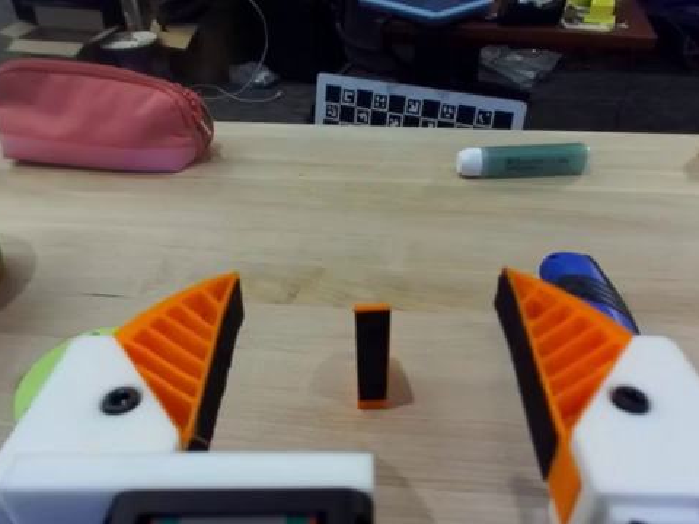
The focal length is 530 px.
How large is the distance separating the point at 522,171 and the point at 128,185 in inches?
15.95

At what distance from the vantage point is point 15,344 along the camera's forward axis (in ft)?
1.272

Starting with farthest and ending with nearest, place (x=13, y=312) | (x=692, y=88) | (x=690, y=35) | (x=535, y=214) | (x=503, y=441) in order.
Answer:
(x=690, y=35)
(x=692, y=88)
(x=535, y=214)
(x=13, y=312)
(x=503, y=441)

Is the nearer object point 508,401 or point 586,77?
point 508,401

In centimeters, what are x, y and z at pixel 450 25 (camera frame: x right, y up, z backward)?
(25.3, 59.1, -131.4)

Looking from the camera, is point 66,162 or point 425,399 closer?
point 425,399

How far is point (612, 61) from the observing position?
3331 mm

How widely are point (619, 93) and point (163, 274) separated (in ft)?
10.246

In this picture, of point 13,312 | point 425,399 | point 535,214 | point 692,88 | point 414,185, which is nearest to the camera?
point 425,399

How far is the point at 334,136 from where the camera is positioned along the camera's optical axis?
63.1cm

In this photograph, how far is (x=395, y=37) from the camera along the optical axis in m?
1.398

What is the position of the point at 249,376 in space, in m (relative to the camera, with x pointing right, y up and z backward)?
(-0.066, -0.076, -0.359)

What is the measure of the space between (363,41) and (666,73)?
2104 millimetres

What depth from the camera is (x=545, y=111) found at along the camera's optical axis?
8.995 ft

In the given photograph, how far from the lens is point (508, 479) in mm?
298

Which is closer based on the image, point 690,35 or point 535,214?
point 535,214

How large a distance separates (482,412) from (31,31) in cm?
372.4

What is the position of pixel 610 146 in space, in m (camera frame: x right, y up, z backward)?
(0.299, 0.133, -0.600)

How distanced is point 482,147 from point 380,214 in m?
0.178

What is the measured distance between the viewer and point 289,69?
320.6cm

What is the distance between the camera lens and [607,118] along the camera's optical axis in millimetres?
2668

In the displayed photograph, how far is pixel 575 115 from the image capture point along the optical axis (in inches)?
106.49

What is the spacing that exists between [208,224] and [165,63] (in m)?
3.005
